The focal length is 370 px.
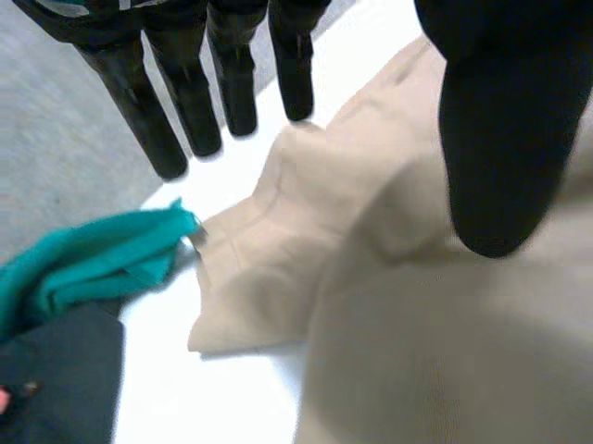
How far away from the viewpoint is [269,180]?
33.4 centimetres

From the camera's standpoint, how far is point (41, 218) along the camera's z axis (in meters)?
0.587

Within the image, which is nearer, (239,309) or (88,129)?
(239,309)

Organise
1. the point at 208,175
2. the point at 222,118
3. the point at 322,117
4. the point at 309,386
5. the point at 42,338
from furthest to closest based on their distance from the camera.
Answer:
the point at 222,118 > the point at 208,175 > the point at 322,117 > the point at 42,338 > the point at 309,386

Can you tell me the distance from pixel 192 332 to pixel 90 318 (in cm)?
14.0

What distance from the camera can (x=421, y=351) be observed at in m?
0.162

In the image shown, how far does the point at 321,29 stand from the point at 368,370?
79.7 centimetres

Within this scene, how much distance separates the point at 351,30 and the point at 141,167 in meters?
0.457

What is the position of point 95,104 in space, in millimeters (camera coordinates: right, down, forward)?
(-334, -201, 598)

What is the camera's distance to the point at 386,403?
0.512 feet

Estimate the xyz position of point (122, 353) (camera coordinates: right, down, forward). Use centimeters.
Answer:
(-15.0, 11.1, 31.0)

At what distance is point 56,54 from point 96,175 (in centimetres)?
19.2

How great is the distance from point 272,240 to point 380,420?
6.20 inches

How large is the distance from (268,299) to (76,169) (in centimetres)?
52.0

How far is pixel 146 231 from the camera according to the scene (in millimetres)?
339

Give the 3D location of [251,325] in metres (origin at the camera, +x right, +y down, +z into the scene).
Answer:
(-0.030, 0.066, 0.238)

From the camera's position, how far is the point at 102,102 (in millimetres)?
602

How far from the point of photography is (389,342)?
0.173 m

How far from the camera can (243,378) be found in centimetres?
21.4

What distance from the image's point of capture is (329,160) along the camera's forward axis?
0.270 m

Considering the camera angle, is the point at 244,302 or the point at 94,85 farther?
the point at 94,85

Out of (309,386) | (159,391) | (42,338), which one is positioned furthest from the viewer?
(42,338)
